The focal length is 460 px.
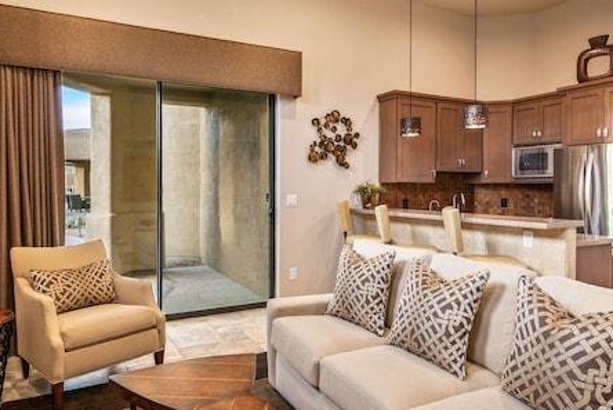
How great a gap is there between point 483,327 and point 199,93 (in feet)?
11.1

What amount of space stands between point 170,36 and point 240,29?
75 centimetres

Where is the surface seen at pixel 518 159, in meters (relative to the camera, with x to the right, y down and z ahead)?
(2.60, -0.57, 5.75)

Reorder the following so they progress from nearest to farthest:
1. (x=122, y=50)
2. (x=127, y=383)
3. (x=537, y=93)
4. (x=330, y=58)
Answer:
(x=127, y=383)
(x=122, y=50)
(x=330, y=58)
(x=537, y=93)

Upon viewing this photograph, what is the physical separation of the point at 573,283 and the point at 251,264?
3.42m

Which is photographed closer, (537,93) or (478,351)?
(478,351)

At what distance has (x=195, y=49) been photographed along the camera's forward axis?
416cm

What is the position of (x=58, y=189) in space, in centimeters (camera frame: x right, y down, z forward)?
(-199, -12, 363)

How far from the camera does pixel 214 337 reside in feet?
12.9

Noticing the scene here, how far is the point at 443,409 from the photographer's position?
1.71 meters

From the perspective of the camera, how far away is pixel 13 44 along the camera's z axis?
3362mm

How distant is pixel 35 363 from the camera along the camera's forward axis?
9.08 ft

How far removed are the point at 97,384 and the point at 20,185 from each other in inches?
64.1

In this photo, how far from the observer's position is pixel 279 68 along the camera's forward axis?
4.58 m

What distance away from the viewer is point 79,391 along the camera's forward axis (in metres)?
2.89

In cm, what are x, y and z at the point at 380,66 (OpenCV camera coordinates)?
(86, -161, 535)

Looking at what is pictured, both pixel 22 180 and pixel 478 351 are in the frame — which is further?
pixel 22 180

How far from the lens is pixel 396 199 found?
219 inches

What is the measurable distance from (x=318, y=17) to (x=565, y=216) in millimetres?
3293

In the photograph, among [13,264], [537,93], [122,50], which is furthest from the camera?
[537,93]

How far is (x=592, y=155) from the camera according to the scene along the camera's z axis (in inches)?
180

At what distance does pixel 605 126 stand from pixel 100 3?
16.2ft

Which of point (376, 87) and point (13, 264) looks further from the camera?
point (376, 87)
